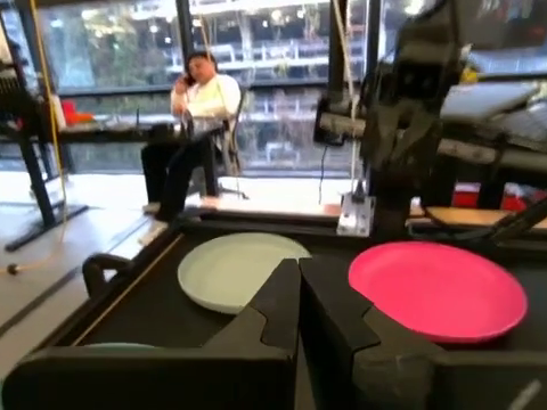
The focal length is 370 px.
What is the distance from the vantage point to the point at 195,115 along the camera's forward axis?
7.455 ft

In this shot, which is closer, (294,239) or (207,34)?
(294,239)

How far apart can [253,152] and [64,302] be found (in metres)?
1.922

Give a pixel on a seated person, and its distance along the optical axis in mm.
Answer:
[211, 96], 2427 mm

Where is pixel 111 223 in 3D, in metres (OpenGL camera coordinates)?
(-1.263, -0.145, -2.814)

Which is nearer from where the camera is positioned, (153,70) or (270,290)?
(270,290)

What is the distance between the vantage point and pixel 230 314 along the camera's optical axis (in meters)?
0.455

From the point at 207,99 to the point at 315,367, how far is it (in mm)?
2472

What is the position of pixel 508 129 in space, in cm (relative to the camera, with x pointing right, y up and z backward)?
(54.1, 17.5, -86.4)

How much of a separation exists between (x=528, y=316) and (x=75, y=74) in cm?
380.4

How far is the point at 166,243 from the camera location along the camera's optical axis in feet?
2.057

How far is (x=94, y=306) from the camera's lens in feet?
1.495

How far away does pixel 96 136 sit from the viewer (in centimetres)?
203.0

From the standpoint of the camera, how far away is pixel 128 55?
319.7 cm

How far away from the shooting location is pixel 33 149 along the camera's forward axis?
250.5 centimetres

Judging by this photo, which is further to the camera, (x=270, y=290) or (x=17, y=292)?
(x=17, y=292)

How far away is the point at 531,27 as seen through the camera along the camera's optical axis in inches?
39.13

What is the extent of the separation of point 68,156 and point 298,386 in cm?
390.3
